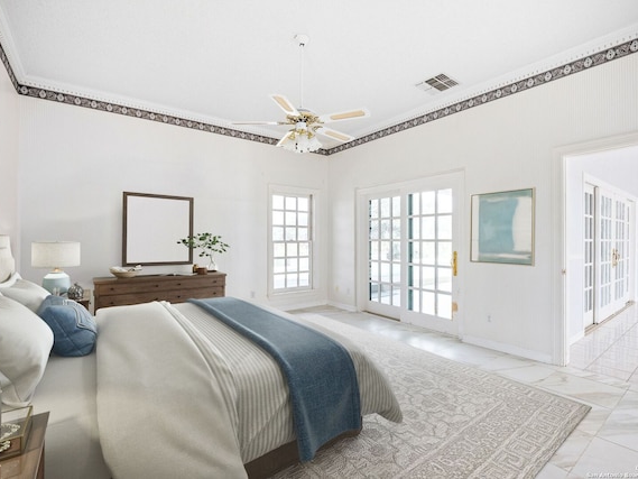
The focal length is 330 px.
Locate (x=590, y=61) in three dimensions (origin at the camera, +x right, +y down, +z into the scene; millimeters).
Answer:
(2489, -1634, 3025)

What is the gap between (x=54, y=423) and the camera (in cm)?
121

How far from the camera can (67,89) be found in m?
3.89

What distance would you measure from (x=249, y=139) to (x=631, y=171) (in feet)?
22.4

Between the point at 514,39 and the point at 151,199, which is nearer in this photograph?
the point at 514,39

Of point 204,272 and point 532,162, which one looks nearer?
point 532,162

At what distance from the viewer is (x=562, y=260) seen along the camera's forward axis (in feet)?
10.6

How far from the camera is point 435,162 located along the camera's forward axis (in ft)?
14.4

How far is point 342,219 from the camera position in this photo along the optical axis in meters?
5.95

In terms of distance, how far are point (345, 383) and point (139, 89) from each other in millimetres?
4010

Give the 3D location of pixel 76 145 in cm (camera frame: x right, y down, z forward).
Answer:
(-288, -112, 401)

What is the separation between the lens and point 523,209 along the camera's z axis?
3.52m

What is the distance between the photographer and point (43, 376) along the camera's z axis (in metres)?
1.52

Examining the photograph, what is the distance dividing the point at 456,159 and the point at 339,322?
2755 millimetres

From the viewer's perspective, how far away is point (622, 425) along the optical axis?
2213mm

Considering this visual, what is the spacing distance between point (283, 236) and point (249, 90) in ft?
8.13

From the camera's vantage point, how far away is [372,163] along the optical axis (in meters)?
5.35

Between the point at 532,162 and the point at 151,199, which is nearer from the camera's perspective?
the point at 532,162

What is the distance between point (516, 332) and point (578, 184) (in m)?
2.04

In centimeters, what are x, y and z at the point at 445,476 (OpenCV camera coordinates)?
(68, 126, 177)

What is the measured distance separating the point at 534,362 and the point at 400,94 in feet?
10.9

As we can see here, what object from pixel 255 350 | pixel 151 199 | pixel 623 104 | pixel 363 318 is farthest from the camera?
pixel 363 318

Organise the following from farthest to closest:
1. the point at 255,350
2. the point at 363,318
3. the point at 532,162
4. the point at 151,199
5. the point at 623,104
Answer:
the point at 363,318 → the point at 151,199 → the point at 532,162 → the point at 623,104 → the point at 255,350
